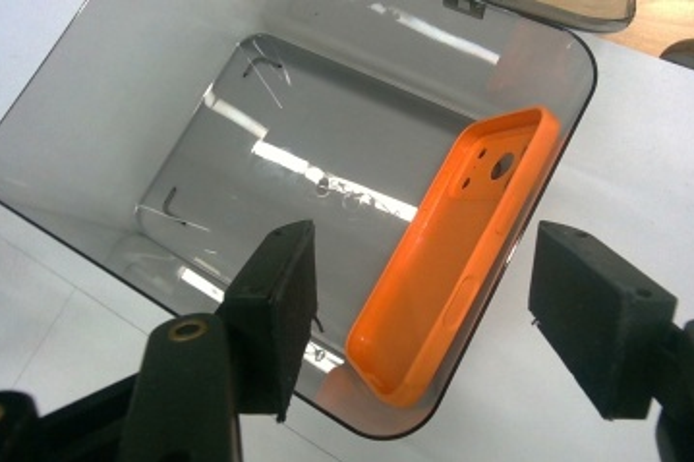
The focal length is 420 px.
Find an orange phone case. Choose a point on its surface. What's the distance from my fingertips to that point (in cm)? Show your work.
Where the fingertips would meet: at (419, 255), depth ~ 11.2 cm
Orange phone case: at (484, 184), depth ~ 22.5 cm
Forward = object depth - fingertip depth = 22.5 - 11.2 = 11.3 cm
Right of the fingertips ~ 4.4 cm
Down from the fingertips ~ -3.1 cm
Distance = sqrt(forward**2 + right**2 + down**2) = sqrt(11.3**2 + 4.4**2 + (-3.1)**2) = 12.5 cm
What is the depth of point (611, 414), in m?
0.074
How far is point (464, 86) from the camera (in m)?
0.270
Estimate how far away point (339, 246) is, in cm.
26.0
